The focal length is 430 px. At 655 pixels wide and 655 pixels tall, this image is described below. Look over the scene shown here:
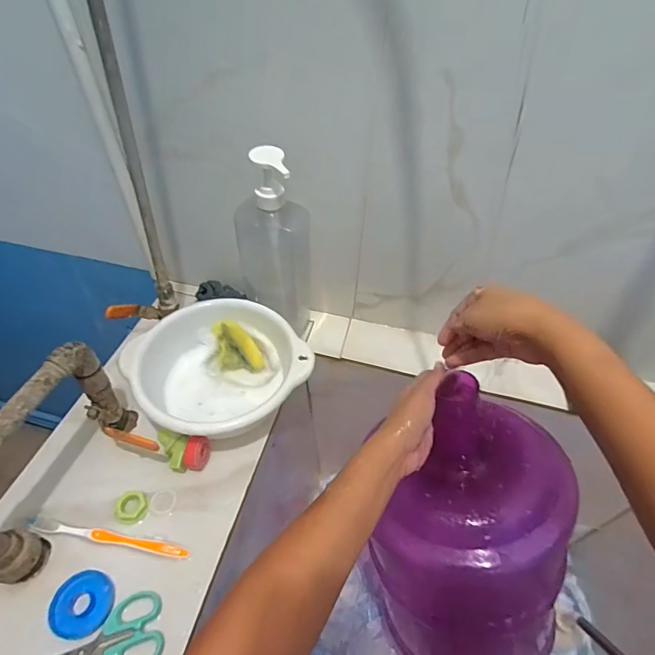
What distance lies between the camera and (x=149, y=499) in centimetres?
48.9

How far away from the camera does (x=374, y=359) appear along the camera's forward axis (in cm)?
64.1

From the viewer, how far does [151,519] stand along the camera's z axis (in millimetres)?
478

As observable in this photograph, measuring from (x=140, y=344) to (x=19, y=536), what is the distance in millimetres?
233

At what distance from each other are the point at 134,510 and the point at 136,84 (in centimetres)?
49.8

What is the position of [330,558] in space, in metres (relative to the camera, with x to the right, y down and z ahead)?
(0.002, 0.181, 0.334)

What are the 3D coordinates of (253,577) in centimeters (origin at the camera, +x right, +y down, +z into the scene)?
(-5.3, 18.0, 30.7)

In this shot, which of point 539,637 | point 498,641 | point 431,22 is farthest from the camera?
point 539,637

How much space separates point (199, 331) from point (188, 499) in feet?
0.721

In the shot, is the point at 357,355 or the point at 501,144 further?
the point at 357,355

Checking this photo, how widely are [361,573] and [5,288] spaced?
4.925 feet

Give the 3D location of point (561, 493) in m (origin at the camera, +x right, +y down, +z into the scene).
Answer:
(0.251, 0.178, 0.457)

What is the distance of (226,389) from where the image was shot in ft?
1.861

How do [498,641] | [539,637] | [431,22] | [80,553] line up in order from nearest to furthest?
1. [431,22]
2. [80,553]
3. [498,641]
4. [539,637]

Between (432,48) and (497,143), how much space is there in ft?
0.395

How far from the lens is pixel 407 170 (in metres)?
0.496

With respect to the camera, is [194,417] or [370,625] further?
[370,625]

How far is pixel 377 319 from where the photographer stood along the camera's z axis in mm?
680

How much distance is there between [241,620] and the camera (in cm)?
28.4

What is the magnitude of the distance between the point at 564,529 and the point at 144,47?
69.9 centimetres

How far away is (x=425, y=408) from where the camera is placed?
423mm

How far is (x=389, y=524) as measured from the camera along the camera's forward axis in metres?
0.504
